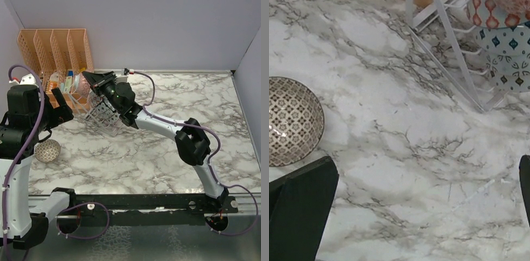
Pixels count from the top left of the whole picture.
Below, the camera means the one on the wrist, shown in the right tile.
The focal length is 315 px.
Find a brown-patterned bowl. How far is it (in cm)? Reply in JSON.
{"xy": [274, 121], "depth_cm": 44.0}
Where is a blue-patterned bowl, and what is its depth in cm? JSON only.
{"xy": [520, 51], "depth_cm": 39.2}
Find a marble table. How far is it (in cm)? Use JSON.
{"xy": [424, 150], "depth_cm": 50.9}
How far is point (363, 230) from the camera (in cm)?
47.5
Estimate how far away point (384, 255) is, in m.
0.482
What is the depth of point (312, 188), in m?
0.121
